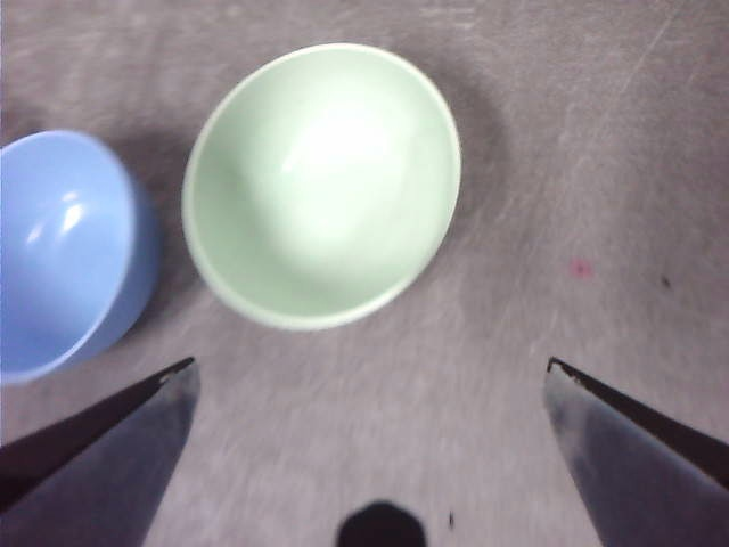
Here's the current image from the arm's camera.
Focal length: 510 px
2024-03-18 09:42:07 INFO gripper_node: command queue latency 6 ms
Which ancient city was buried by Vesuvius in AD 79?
Pompeii was buried by the eruption of Mount Vesuvius in AD 79.
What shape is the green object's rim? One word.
Round
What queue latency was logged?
The logged command queue latency was 6 ms.
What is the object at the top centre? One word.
Bowl
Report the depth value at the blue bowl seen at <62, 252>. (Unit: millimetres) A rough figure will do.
333 millimetres
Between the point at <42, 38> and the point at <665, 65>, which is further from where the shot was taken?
the point at <42, 38>
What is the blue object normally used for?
Holding food
